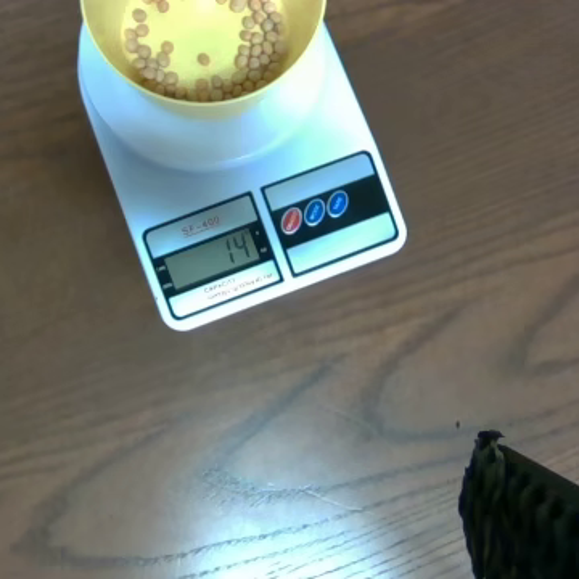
Need depth of the white scale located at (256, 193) from the camera.
(a) 30 cm (b) 56 cm
(a) 30 cm

What lateral correction lines the TCP up with the white scale?
(a) 2 cm left (b) 2 cm right
(b) 2 cm right

Fingertips to the yellow bowl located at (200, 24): how far?
(a) 54 cm (b) 13 cm (c) 7 cm (d) 27 cm
(d) 27 cm

